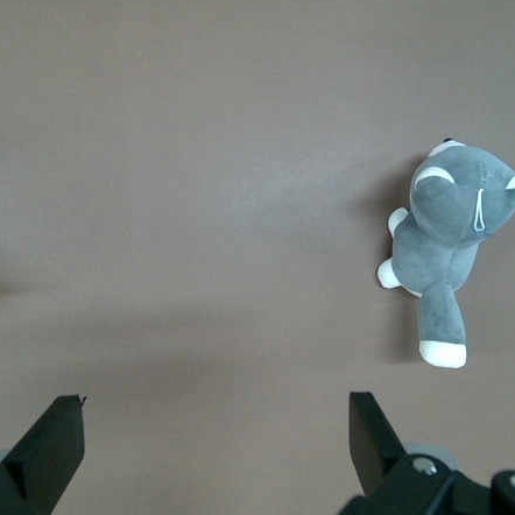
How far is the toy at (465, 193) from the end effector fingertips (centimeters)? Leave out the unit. 42.1
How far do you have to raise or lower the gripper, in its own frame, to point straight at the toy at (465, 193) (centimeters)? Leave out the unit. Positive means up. 6.9
